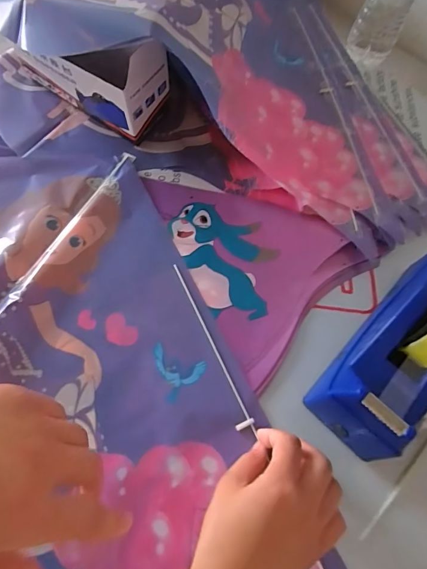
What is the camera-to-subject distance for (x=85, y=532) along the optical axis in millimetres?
218

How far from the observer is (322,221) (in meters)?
0.468

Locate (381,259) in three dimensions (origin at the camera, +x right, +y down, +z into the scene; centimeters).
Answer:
(19.1, -3.2, 47.5)

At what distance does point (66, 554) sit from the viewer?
13.26 inches

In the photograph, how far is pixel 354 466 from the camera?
1.262ft

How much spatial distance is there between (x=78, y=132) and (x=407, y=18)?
1.621 feet

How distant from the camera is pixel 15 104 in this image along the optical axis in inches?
19.96

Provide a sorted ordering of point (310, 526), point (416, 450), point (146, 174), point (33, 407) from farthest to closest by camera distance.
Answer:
point (146, 174), point (416, 450), point (310, 526), point (33, 407)

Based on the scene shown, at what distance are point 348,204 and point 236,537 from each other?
34.6cm

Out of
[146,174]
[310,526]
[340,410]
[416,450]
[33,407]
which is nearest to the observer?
[33,407]

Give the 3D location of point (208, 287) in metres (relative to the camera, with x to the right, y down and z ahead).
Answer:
(-0.007, 0.001, 0.435)

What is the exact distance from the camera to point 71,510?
210 millimetres

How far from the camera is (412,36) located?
569 millimetres

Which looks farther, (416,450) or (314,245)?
(314,245)

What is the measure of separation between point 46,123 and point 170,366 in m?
0.364

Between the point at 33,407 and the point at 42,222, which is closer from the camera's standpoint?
the point at 33,407

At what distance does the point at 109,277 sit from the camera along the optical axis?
16.77 inches

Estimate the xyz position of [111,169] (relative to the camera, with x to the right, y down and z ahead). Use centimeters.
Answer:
(-13.2, -14.9, 48.4)

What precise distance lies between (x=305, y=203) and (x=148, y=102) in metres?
0.226

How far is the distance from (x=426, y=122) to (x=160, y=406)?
0.511 metres

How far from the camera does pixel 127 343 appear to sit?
405mm

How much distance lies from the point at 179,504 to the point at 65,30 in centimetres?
45.8

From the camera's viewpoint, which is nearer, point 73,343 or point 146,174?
point 73,343
